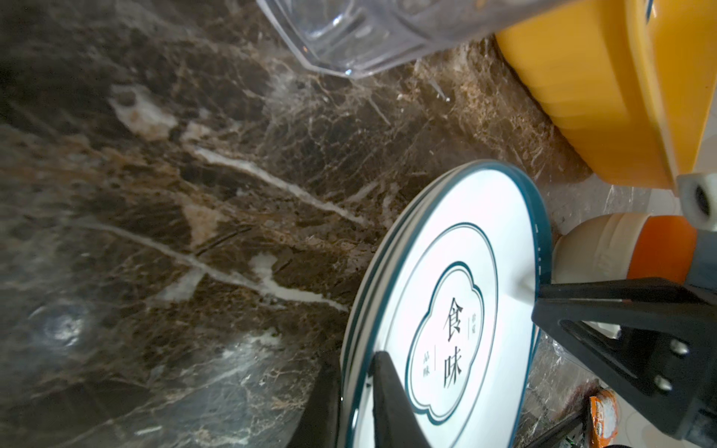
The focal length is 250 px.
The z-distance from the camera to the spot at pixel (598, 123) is 0.190 m.
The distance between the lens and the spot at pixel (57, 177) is 0.072 m.
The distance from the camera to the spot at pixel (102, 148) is 0.077 m.
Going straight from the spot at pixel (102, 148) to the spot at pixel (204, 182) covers 0.028 m.
